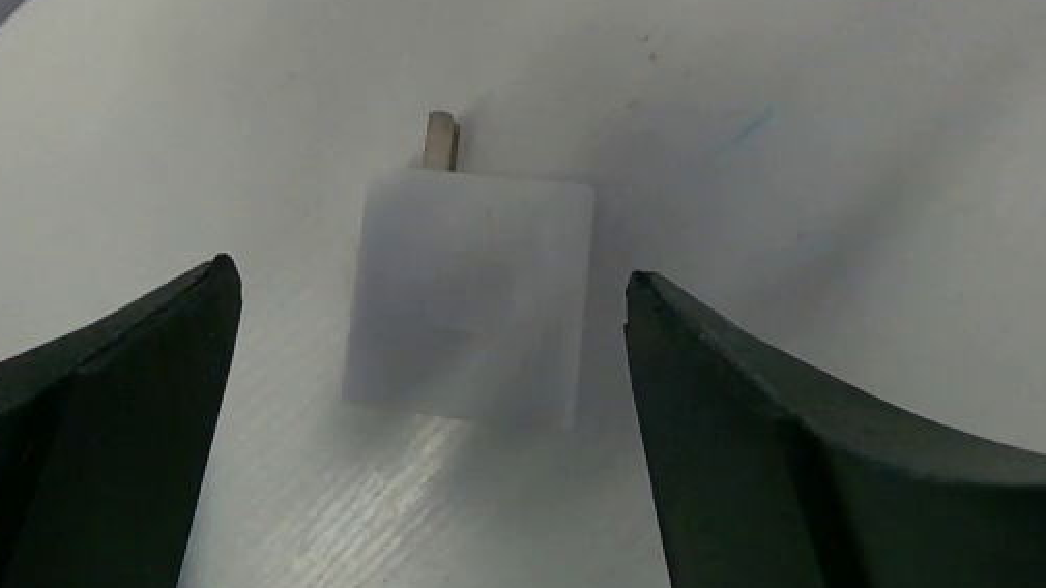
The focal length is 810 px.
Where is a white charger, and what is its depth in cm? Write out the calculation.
Pixel: (469, 307)
Edges: (456, 416), (486, 176)
Apparent size = sqrt((486 - 456)**2 + (416 - 176)**2) = 242 px
Actual size ~ 6.3 cm
Distance from the camera = focal length * actual size / apparent size = 810 * 6.3 / 242 = 21.1 cm
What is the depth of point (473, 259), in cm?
21.3
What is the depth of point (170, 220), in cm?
22.4
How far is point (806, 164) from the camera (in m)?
0.21
